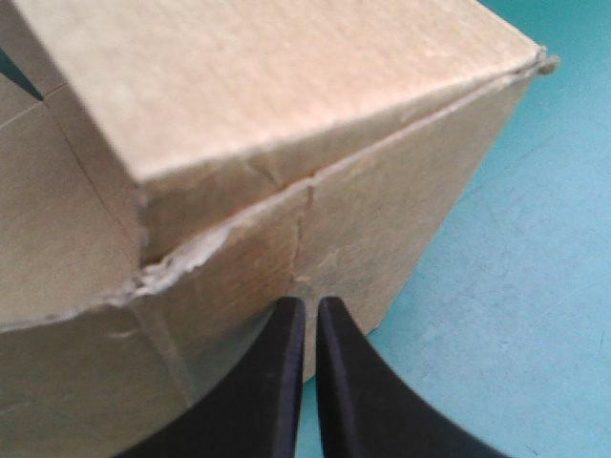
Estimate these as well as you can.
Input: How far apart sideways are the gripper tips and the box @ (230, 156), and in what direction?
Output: Looks like 1.4 centimeters to the left.
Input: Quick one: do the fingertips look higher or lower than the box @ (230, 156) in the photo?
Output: The fingertips are lower in the photo.
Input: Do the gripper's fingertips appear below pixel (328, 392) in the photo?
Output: No.
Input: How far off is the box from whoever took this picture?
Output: 7.9 centimeters from the camera.
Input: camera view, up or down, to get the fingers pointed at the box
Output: Go up to aim at the box.
